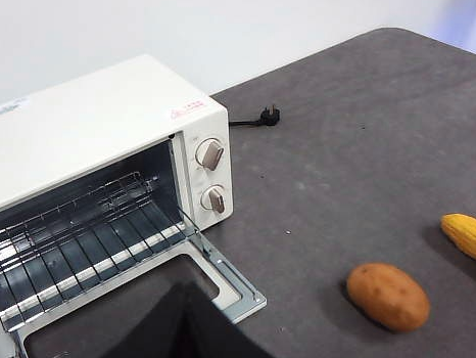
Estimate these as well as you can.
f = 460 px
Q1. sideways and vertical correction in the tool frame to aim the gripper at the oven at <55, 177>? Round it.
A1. Left 13 cm, then down 7 cm

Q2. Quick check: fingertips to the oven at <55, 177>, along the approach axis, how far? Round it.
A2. 35 cm

